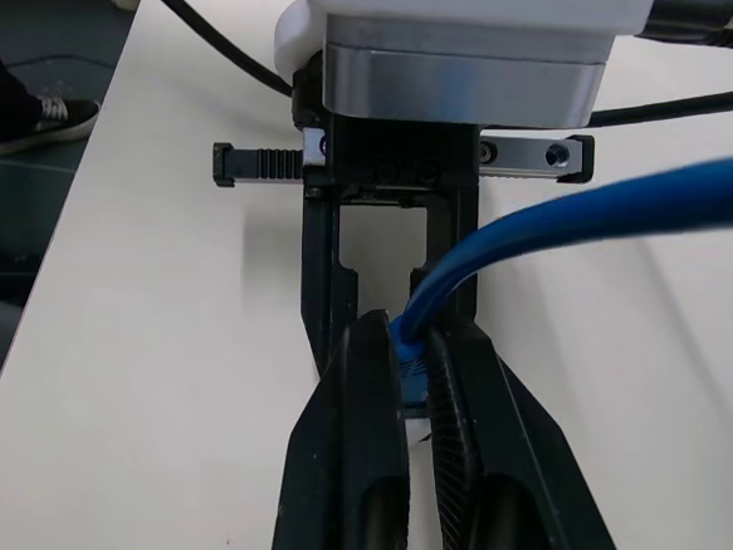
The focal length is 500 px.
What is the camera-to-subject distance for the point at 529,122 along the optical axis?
7.7cm

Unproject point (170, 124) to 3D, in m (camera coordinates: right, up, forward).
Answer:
(-0.082, 0.063, 0.205)

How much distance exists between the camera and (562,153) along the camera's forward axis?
0.441ft

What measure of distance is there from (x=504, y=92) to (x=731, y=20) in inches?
1.72

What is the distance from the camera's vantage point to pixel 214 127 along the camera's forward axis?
20.5 cm

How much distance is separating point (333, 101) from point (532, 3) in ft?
0.102

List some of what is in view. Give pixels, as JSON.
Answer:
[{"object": "blue cable", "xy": [611, 200]}]

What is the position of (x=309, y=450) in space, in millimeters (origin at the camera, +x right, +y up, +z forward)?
(-7, -23, 64)

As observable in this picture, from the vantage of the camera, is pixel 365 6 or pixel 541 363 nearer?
pixel 365 6

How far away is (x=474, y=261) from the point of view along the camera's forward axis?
2.73 inches

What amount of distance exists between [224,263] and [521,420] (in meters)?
0.133

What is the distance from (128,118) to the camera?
8.11 inches

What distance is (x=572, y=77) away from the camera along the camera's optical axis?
0.242 feet

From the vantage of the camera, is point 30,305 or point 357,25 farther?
point 30,305

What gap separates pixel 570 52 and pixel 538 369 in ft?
0.401

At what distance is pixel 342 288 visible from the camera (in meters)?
0.128

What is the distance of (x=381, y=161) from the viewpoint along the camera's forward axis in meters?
0.115

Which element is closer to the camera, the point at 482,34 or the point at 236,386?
the point at 482,34
